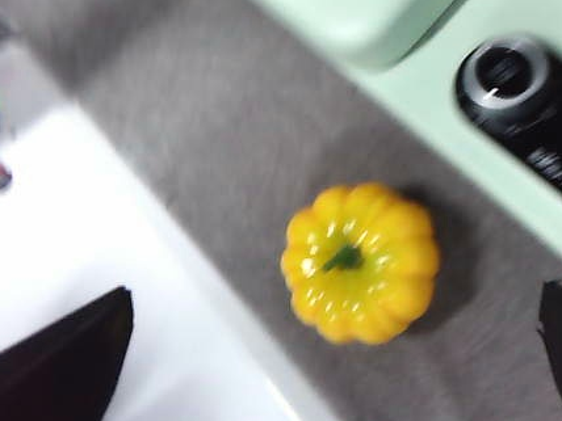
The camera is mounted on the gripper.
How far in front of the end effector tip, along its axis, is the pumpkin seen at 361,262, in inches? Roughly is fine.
Approx. 6 inches
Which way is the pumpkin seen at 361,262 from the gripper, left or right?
Right
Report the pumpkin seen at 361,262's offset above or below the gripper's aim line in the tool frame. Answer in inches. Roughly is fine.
Down: 3 inches
